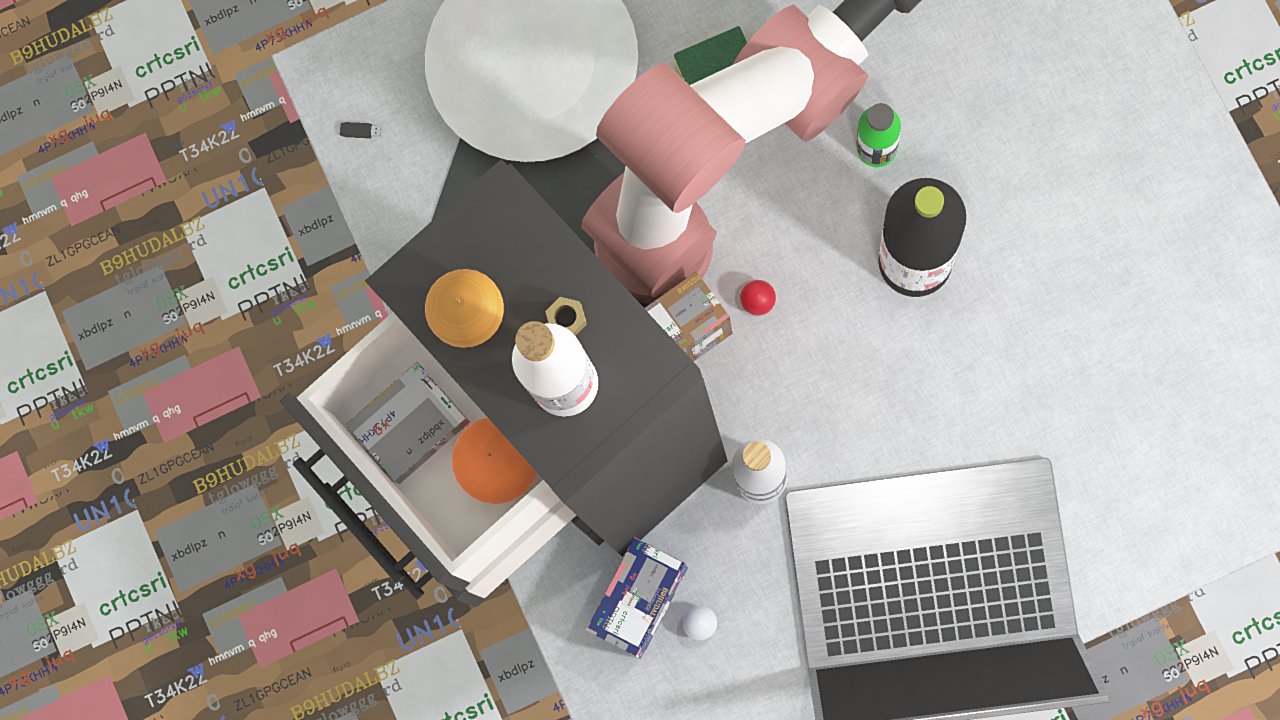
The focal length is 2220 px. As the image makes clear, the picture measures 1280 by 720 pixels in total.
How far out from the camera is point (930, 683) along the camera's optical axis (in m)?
2.47

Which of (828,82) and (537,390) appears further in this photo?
(828,82)

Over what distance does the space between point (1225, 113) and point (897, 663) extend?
2.512 ft

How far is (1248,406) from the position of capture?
102.17 inches

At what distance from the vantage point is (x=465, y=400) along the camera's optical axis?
7.109ft

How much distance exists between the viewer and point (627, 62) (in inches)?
106.18

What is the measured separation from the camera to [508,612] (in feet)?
10.72

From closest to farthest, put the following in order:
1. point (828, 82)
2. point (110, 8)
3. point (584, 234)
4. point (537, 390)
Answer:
point (537, 390), point (828, 82), point (584, 234), point (110, 8)

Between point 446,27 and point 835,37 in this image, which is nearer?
point 835,37

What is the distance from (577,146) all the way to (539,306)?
2.275 feet

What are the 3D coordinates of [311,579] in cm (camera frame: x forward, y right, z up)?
(329.7, -48.7, -32.5)

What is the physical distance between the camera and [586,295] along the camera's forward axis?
2019mm

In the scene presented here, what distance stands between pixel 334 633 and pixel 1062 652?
1211mm

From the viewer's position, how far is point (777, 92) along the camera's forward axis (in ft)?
8.00

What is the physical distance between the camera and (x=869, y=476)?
2.62 metres

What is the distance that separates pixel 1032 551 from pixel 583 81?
0.78 m

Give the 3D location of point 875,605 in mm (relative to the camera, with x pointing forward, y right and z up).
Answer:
(2577, 273, -284)
